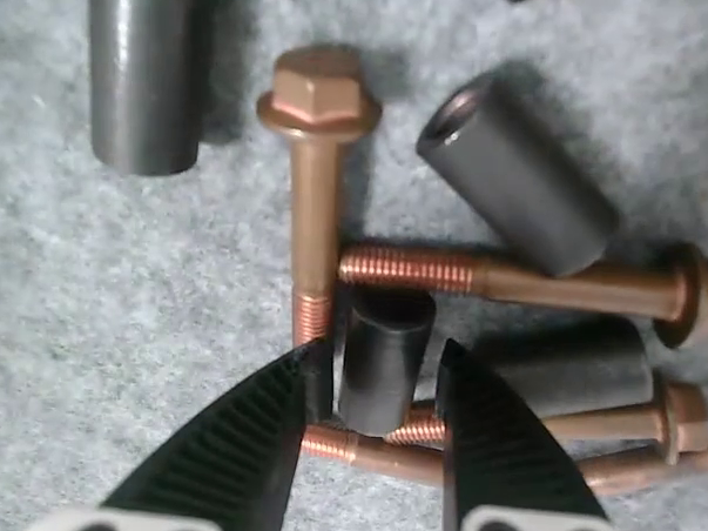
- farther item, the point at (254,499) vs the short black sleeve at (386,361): short black sleeve at (386,361)
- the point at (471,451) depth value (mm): 88
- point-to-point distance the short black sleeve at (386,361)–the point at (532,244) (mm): 37
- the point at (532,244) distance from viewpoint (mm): 92
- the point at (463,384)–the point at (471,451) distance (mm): 17
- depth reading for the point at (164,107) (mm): 85
